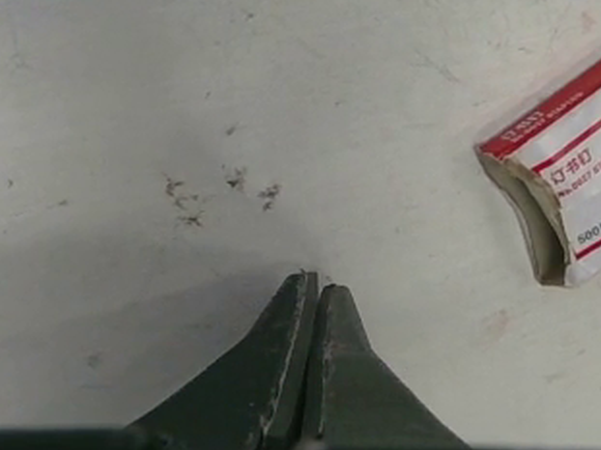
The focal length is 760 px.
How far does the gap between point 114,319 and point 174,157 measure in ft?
0.110

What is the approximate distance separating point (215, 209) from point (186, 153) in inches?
0.49

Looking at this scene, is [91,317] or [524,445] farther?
[524,445]

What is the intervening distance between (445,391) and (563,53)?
0.269ft

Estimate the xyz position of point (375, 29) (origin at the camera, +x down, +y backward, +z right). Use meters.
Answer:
(-0.038, -0.146, 0.015)

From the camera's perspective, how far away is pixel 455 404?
181mm

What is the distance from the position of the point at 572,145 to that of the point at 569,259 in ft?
0.083

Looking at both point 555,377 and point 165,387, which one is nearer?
point 165,387

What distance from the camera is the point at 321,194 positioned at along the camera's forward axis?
0.153m

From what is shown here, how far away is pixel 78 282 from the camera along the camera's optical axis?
143mm

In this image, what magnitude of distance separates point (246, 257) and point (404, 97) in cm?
4.5

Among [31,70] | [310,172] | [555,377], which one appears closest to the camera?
[31,70]

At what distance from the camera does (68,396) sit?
14.9 centimetres

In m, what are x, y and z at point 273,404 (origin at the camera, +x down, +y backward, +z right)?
(0.020, -0.087, -0.003)

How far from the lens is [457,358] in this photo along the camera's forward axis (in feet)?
0.582

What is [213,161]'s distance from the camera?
0.472ft

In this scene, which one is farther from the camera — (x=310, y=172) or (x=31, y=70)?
(x=310, y=172)

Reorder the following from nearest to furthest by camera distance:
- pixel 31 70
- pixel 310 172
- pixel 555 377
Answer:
1. pixel 31 70
2. pixel 310 172
3. pixel 555 377

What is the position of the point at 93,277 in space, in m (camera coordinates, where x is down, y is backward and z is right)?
(0.010, -0.144, -0.038)

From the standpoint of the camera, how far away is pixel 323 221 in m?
0.155

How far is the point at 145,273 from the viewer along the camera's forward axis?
0.146 m

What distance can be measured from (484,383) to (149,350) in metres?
0.081

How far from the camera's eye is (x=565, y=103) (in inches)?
6.21
